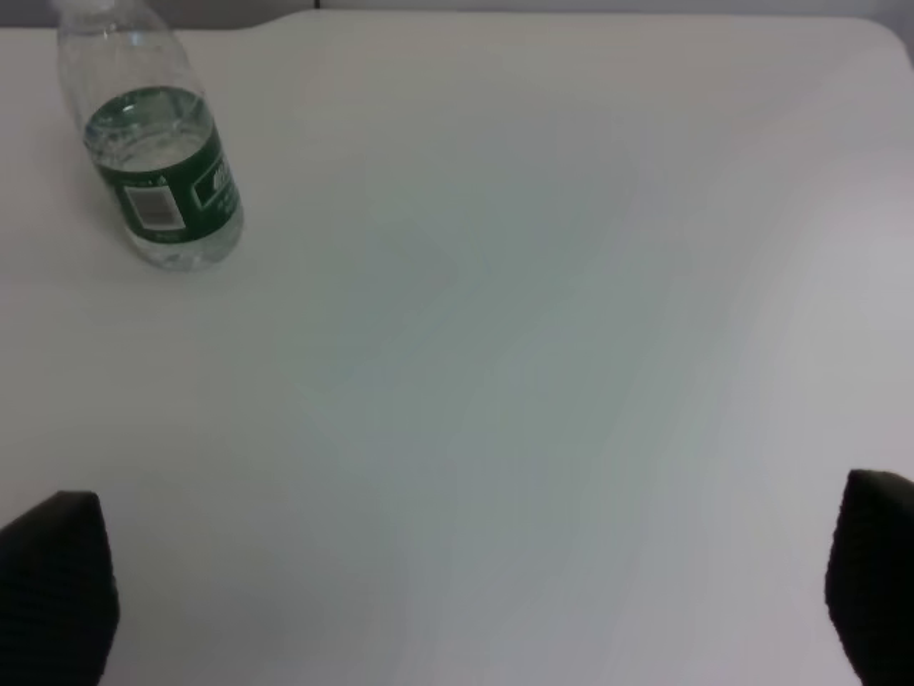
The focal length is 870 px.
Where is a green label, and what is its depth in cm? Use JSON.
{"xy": [182, 200], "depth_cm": 41.2}
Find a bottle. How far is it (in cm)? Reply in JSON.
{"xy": [134, 99], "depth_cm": 37.6}
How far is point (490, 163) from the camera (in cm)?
47.2
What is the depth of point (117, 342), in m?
0.396
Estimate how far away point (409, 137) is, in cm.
48.0
